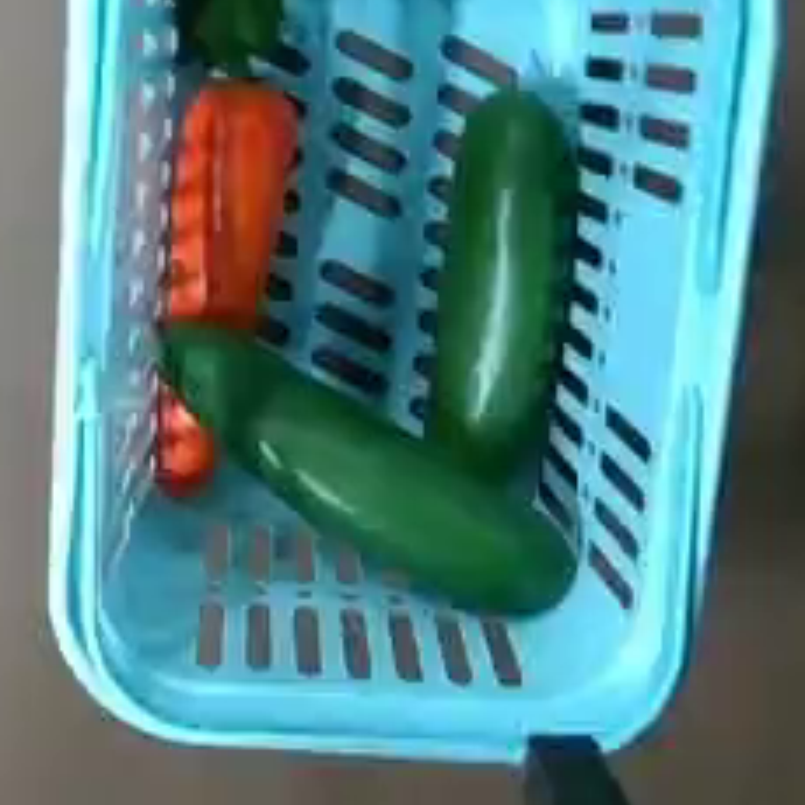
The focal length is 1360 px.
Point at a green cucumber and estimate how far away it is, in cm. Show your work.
Location: (372, 484)
Edges: (162, 361), (558, 599)
Span in pixels = √((558 − 162)² + (599 − 361)²) = 462 px
Real span ≈ 16.5 cm
Distance from the camera = focal length × real span ÷ span in pixels = 1360 × 16.5 ÷ 462 = 48.6 cm
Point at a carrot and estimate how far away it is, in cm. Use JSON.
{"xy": [239, 131], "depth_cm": 49.7}
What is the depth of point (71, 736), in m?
0.59
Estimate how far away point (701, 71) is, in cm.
40.4
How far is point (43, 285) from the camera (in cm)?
55.0
